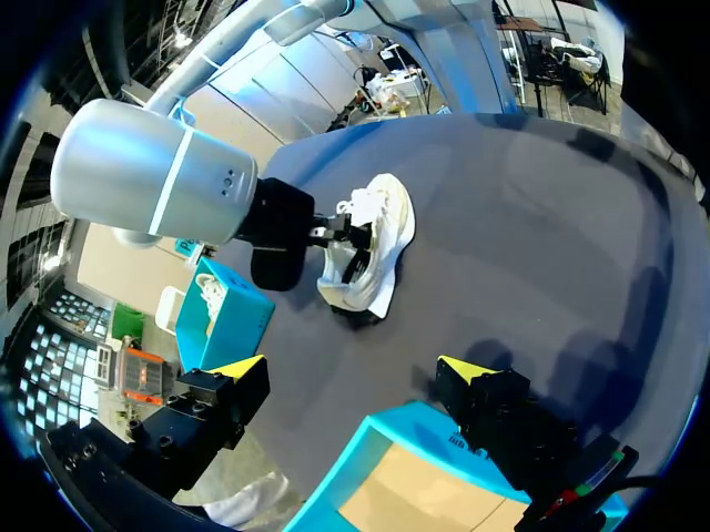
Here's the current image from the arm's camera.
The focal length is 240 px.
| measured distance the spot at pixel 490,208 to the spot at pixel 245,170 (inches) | 15 |
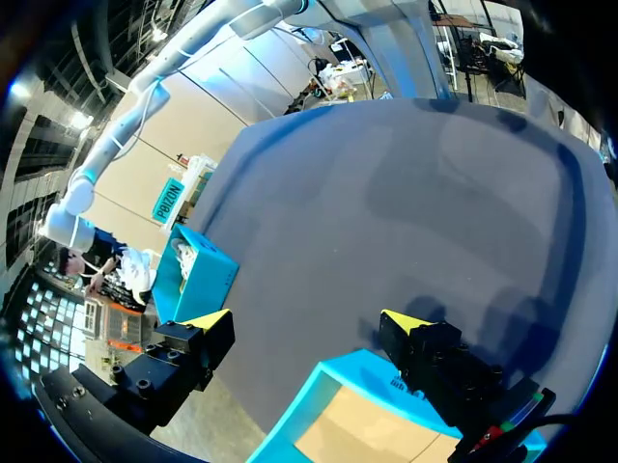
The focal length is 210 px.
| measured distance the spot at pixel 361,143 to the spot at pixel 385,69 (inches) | 22 |
